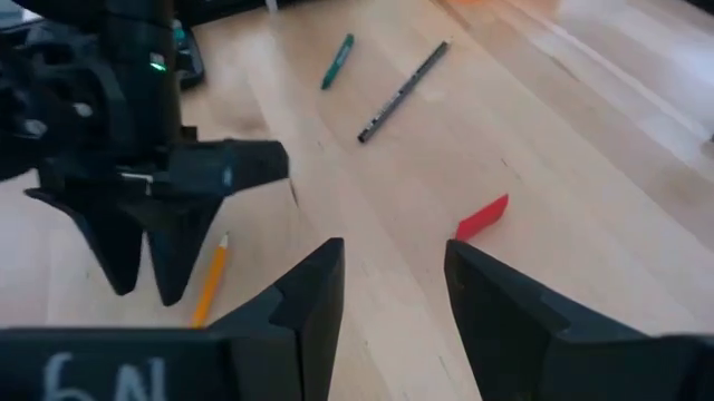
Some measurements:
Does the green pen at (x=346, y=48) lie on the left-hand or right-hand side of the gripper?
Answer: left
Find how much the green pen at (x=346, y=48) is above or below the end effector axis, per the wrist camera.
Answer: up by 0.070 meters
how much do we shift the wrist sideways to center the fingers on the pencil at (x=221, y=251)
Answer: left by 0.108 meters
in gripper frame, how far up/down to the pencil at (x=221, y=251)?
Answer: down by 0.072 meters
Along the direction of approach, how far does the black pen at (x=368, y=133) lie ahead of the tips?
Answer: 0.216 meters
